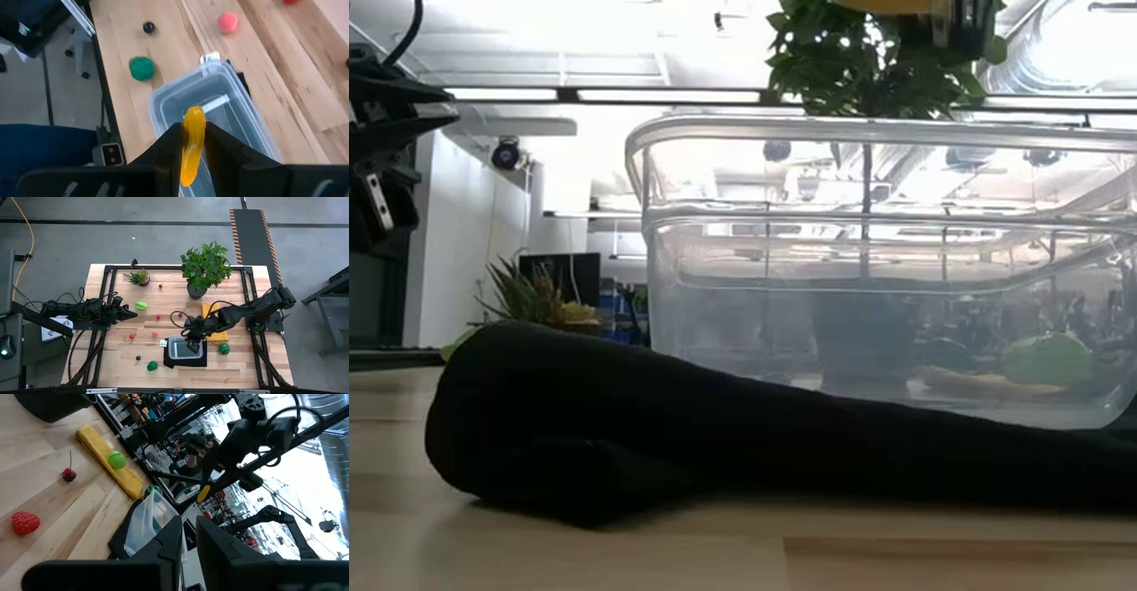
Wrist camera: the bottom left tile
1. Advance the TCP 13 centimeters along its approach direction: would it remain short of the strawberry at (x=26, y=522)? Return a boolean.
False
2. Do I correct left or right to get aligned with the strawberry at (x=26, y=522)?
left
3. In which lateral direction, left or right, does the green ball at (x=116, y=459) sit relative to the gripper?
left
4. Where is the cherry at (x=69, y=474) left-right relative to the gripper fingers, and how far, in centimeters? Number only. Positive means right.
-20.0
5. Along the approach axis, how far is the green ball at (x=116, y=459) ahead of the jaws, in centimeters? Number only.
39.0
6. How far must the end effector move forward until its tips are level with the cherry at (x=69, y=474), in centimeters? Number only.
20.8
